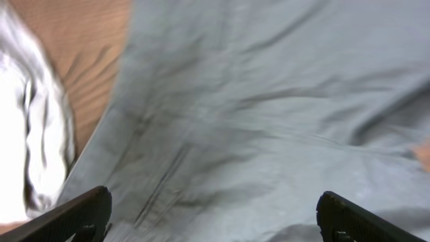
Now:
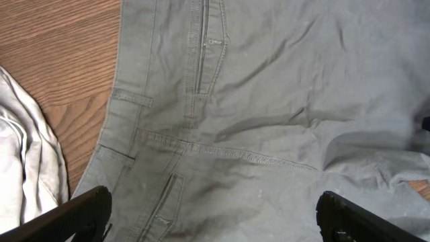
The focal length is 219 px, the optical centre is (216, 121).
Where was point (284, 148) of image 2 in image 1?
[309, 124]
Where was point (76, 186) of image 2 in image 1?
[84, 145]
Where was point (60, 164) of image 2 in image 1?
[67, 120]
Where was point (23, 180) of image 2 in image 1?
[27, 133]
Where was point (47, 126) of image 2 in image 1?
[54, 74]
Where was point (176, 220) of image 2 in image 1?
[186, 190]
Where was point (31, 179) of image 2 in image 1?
[35, 135]
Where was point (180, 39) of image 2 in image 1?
out of view
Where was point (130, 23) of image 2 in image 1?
out of view
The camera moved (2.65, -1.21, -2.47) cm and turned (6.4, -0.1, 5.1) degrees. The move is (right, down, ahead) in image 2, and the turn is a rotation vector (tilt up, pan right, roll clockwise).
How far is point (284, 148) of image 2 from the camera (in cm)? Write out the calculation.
Same point in image 1: (309, 124)
Lens distortion: small
With the camera's turn undone = (309, 124) rotated by (-6.4, 0.1, -5.1) degrees = (311, 140)
Shift in x = 311 − 284 = 27 px
Pixels from centre = 311 − 216 = 95 px
Depth = (focal length × move right − pixels from centre × move ahead) ÷ shift = (219 × 2.65 − 95 × (-2.47)) ÷ 27 = (580.35 − (-234.65)) ÷ 27 = 815 ÷ 27 = 30.2 cm
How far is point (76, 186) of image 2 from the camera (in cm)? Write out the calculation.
Same point in image 1: (84, 145)
Lens distortion: small
With the camera's turn undone = (84, 145) rotated by (-6.4, 0.1, -5.1) degrees = (85, 182)
Shift in x = 85 − 76 = 9 px, too small to triangulate
Estimated depth ≈ 28.1 cm
